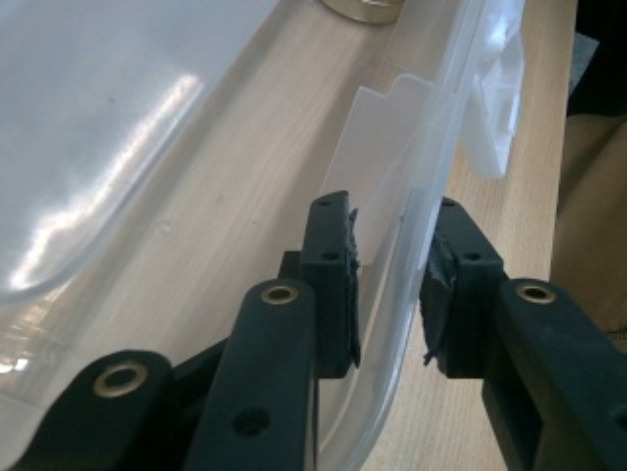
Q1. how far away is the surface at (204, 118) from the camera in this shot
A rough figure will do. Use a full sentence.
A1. Along the camera's viewing axis, the surface at (204, 118) is 20 centimeters out.

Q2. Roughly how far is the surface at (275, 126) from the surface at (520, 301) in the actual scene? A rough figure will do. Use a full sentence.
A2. The distance from the surface at (275, 126) to the surface at (520, 301) is 16 centimeters.

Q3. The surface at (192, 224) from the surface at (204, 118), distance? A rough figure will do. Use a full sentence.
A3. The actual distance between the surface at (192, 224) and the surface at (204, 118) is close to 5 centimeters.

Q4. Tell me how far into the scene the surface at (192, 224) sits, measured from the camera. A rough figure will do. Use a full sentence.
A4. The surface at (192, 224) appears at a camera distance of 18 centimeters.

